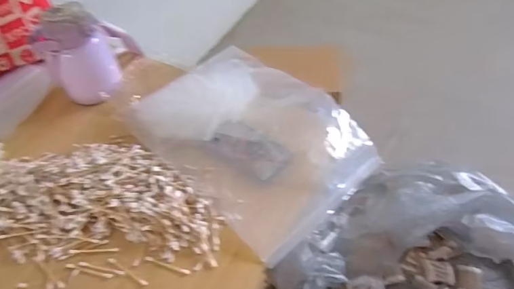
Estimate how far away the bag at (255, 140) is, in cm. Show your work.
Endpoints: (183, 74), (326, 217)
Actual size ≈ 34.3 cm
Apparent size = √((326 − 183)² + (217 − 74)²) = 202 px
Focal length ≈ 440 px
Depth = focal length × actual size ÷ apparent size = 440 × 34.3 ÷ 202 = 74.7 cm
